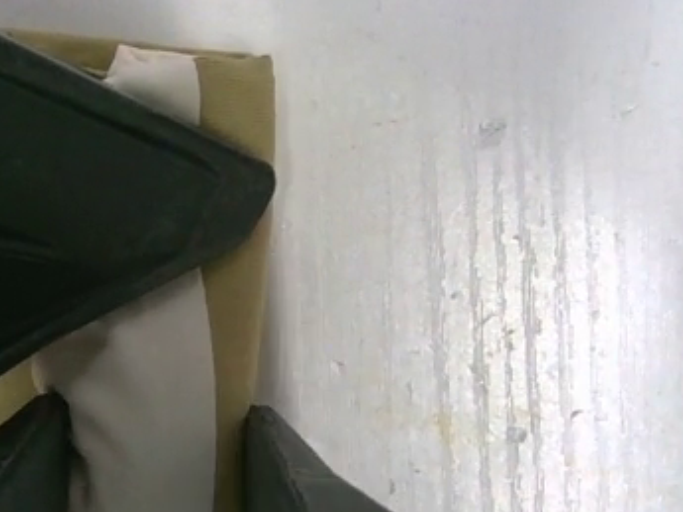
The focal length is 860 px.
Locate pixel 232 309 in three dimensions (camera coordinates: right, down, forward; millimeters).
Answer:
(-19, 9, 143)

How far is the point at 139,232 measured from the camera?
0.389 feet

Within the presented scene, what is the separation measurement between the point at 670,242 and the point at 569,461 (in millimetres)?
42

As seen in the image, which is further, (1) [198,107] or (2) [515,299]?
(2) [515,299]

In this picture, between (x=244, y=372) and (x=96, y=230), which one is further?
(x=244, y=372)

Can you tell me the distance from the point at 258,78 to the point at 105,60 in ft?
0.089

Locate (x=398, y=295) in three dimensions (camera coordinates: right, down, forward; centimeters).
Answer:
(0.9, 0.7, 15.5)

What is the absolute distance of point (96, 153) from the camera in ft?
0.357

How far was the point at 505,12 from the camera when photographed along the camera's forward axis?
15.3cm

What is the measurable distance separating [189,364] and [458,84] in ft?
0.216

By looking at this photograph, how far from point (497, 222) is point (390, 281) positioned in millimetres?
21

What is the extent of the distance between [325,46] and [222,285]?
4.5 cm

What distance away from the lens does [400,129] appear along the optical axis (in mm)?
153

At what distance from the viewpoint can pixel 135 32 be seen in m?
0.148

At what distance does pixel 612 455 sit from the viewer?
0.526ft

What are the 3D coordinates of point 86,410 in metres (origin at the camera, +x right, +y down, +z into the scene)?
(-0.041, 0.025, 0.134)

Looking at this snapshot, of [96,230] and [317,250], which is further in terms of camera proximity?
[317,250]

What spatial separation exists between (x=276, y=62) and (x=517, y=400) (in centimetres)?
7.3

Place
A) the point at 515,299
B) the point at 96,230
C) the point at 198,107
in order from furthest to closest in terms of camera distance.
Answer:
the point at 515,299 > the point at 198,107 > the point at 96,230

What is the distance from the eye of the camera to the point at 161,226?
12.1 centimetres

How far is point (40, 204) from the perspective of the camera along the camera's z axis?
4.17 inches

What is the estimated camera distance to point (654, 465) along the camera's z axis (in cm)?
16.1

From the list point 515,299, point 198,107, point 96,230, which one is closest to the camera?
point 96,230
